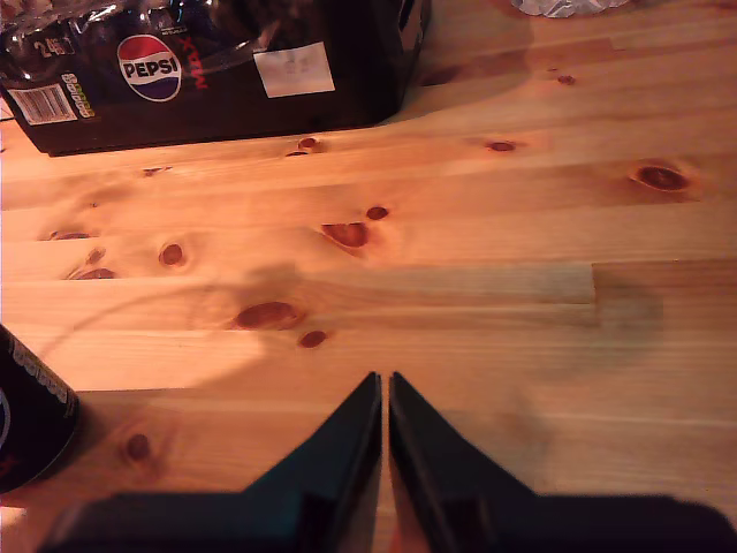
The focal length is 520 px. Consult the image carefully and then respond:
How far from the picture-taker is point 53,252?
0.411 meters

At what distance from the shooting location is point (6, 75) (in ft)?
1.582

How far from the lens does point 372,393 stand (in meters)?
0.116

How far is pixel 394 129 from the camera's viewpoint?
0.429 metres

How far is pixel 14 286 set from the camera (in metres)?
0.390

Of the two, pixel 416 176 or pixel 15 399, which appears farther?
pixel 416 176

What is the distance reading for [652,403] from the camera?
0.220m

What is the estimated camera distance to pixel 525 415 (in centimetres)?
22.9

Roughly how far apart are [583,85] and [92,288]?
0.396m

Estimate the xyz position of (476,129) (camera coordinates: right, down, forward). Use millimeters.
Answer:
(77, -115, 401)

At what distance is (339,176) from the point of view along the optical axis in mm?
398

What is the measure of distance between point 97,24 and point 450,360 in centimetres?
40.8

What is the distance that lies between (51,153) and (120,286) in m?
0.284

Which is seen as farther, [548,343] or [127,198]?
[127,198]

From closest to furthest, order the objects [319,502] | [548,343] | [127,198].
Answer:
[319,502], [548,343], [127,198]

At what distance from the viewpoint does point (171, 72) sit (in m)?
0.443

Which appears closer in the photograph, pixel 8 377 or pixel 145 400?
pixel 8 377

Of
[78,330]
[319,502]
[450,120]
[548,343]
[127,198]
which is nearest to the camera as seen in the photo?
[319,502]

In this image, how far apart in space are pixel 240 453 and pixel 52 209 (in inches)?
13.44

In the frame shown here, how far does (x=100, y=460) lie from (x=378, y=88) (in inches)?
12.85

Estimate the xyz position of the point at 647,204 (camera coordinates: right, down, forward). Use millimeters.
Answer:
(157, -43, 303)

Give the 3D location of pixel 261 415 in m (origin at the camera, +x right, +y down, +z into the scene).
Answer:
(-0.057, 0.068, 0.260)

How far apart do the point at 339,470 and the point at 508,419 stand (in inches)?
6.37
